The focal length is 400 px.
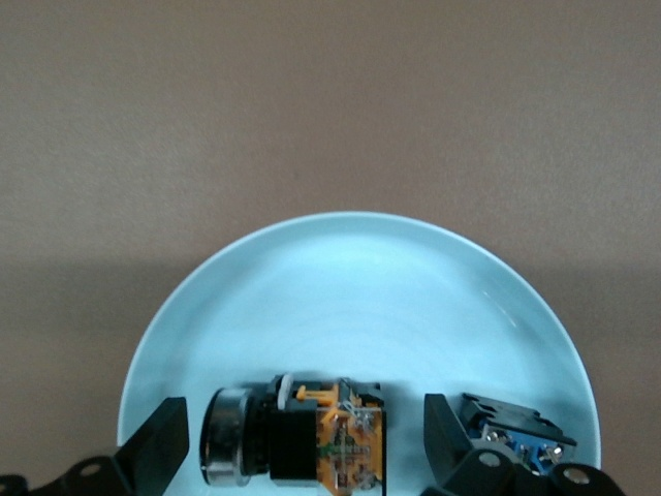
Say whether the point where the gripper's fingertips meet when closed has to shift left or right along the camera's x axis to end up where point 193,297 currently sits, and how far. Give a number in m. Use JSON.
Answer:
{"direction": "left", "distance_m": 0.045}

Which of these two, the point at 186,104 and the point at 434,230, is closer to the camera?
the point at 434,230

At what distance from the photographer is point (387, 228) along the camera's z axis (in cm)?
15.4

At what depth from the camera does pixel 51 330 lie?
17.5 centimetres

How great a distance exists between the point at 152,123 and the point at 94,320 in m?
0.09

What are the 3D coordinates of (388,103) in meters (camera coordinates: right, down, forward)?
(0.023, -0.061, 0.164)

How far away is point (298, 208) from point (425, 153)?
0.06m

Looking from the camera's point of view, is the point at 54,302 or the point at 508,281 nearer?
the point at 508,281

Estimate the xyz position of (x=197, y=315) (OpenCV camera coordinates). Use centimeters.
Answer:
(-5.5, 2.6, 16.2)

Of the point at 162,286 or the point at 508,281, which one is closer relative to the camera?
the point at 508,281

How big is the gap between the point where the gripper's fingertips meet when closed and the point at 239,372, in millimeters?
32

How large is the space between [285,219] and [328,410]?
0.252 ft

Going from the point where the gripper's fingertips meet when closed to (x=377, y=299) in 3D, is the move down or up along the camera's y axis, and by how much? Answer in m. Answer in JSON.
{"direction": "up", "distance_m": 0.043}

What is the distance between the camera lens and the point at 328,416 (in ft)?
0.47

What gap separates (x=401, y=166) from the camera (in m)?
0.17

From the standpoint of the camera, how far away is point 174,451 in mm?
138

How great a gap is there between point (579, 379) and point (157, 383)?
6.44 inches

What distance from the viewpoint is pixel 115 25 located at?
0.17 m

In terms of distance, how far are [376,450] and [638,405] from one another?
11.3cm

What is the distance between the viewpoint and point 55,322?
0.17 m

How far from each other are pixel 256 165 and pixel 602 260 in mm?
148

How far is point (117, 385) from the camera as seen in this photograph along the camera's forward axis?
174mm

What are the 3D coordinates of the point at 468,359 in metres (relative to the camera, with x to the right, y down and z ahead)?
(0.055, 0.043, 0.162)

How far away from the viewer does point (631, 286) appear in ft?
0.53

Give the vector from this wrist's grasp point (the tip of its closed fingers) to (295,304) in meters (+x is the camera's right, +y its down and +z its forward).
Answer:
(-0.005, -0.041, 0.001)
